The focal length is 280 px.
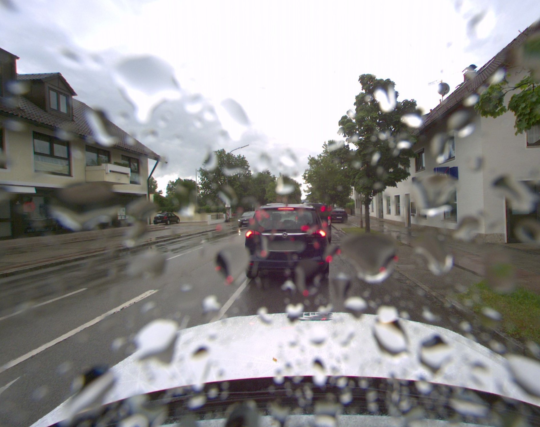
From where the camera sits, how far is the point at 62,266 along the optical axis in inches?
387

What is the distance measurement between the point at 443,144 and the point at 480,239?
5415mm

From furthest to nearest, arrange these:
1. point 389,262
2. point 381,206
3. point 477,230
point 381,206
point 477,230
point 389,262

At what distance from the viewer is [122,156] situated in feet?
76.4

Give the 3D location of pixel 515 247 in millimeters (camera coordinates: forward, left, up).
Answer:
(8071, -8074, -1107)

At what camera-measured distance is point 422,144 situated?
49.9 ft

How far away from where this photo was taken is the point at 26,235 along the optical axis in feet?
51.9

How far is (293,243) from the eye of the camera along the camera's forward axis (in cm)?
544

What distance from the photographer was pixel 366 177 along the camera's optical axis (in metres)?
13.2

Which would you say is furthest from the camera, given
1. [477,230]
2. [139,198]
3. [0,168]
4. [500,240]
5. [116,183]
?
[139,198]

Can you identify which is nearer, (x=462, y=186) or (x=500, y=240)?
(x=500, y=240)

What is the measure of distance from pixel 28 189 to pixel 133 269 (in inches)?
419

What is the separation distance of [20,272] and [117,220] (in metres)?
13.8

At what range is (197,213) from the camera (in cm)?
3802

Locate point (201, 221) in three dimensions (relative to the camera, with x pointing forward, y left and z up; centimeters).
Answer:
(3796, 860, -104)

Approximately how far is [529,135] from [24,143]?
23316mm

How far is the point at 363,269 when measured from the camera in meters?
19.6

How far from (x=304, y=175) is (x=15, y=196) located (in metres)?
31.2

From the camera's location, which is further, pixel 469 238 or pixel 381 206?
pixel 381 206

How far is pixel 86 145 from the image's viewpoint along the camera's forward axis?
19.8 meters

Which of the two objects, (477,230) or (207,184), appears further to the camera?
(207,184)

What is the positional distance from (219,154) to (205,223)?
14.8m

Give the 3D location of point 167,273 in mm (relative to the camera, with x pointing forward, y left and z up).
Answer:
(7160, 2417, -1433)
